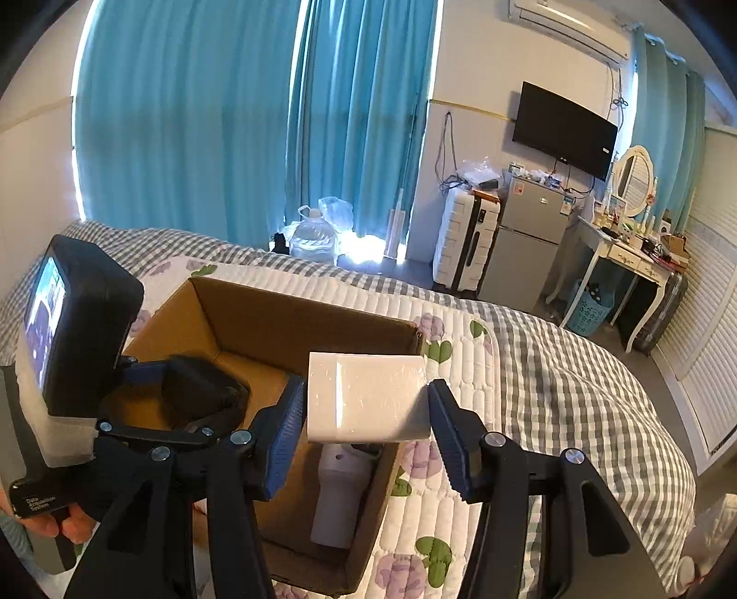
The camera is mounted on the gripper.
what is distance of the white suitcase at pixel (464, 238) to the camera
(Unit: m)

1.480 m.

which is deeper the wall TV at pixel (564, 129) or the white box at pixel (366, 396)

The wall TV.

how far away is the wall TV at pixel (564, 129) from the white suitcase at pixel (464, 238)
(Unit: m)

1.048 m.

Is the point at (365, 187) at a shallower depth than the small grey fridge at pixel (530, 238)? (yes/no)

No.

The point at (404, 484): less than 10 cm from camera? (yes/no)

No.

